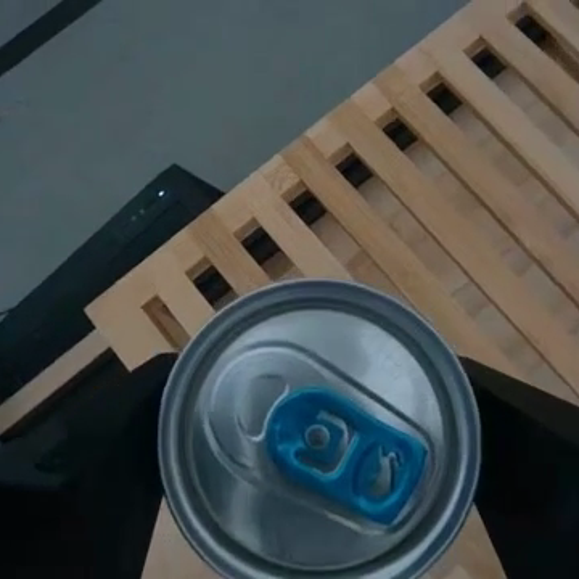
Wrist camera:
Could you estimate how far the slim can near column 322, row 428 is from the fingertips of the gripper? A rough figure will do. roughly 3 centimetres
